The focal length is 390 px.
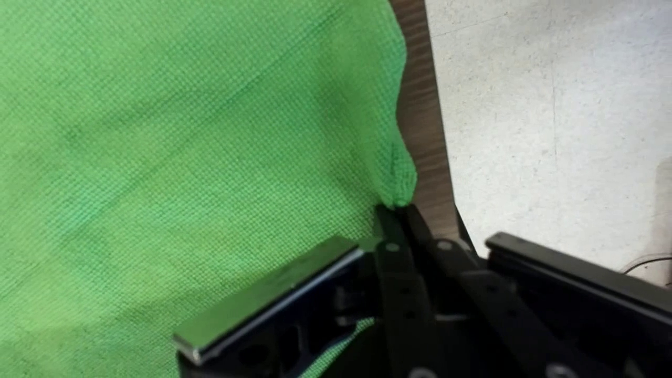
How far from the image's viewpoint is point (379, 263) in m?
0.120

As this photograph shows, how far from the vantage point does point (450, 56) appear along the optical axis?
85.7 centimetres

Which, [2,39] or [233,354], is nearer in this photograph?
[233,354]

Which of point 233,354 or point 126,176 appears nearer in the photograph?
point 233,354

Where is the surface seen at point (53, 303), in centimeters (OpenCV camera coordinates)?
(-14.6, 5.8, 19.8)

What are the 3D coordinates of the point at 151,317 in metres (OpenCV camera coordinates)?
(-0.097, 0.066, 0.202)

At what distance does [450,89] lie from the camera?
888mm

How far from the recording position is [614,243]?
3.535ft

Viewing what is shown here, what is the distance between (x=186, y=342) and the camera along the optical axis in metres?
0.087

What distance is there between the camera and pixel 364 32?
15.1 centimetres

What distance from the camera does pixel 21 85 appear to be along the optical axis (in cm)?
15.8

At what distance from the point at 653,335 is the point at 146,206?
0.188 metres

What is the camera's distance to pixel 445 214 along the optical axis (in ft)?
0.655

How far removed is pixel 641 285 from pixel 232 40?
0.526 ft

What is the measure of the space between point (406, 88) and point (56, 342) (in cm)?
22.7

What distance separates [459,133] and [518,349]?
906mm

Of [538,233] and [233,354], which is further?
[538,233]

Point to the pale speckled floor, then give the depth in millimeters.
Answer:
(525, 105), 911 millimeters
